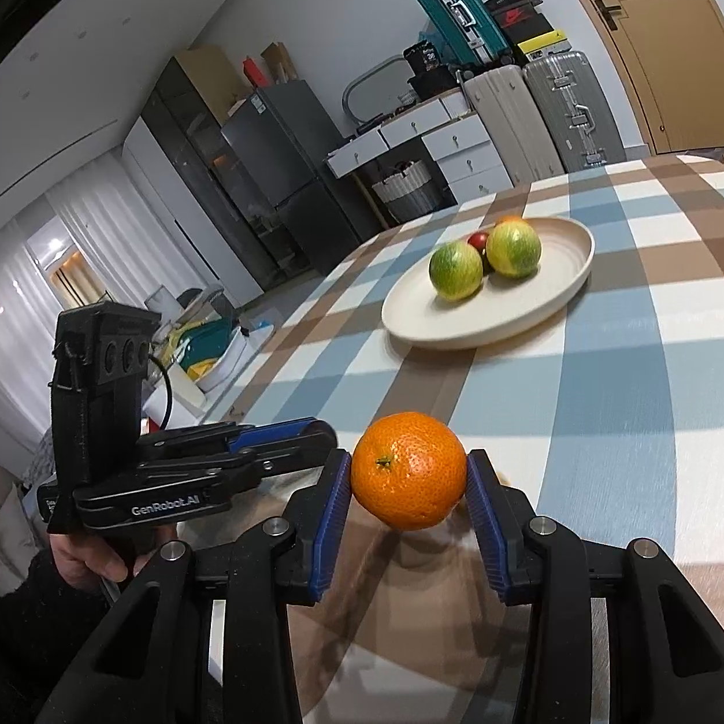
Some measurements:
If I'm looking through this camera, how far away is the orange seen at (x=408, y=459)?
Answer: I'd say 107 mm.
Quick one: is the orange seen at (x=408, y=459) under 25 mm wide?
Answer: No.
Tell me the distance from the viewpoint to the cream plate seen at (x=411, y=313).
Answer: Looks like 330 mm.
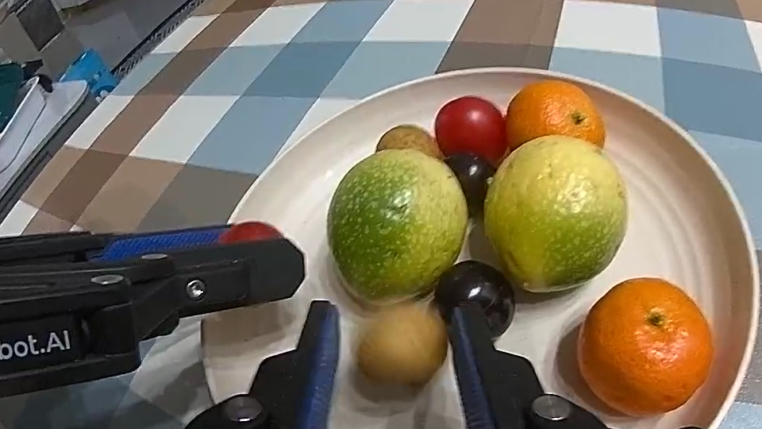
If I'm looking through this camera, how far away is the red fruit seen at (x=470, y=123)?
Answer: I'd say 192 mm.
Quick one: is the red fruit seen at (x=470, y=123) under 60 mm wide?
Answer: Yes.
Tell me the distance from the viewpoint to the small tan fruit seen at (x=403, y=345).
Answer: Looks like 116 mm.
